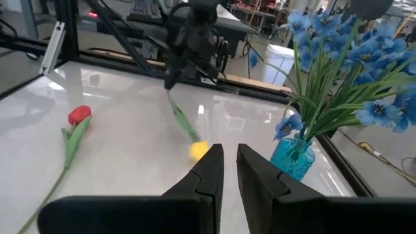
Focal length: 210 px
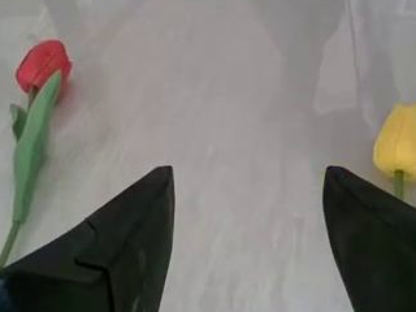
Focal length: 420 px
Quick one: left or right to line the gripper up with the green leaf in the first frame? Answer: Left
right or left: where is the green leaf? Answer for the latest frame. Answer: Left
